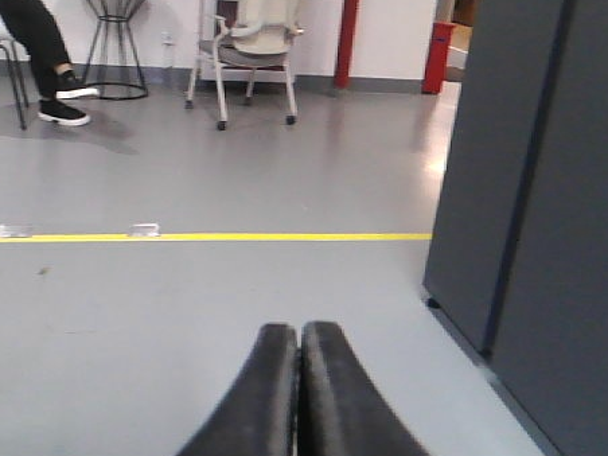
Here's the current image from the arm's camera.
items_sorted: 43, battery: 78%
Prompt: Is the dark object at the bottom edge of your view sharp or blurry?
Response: Blurry

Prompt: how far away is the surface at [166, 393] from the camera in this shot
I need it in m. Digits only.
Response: 1.59

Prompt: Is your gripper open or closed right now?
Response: It looks closed

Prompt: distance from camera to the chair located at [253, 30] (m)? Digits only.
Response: 3.70

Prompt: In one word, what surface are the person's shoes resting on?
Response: Floor

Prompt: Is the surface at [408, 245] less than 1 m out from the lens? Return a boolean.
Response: False

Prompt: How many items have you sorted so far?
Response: 43 items

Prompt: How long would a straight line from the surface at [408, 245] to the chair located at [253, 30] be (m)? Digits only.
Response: 1.78

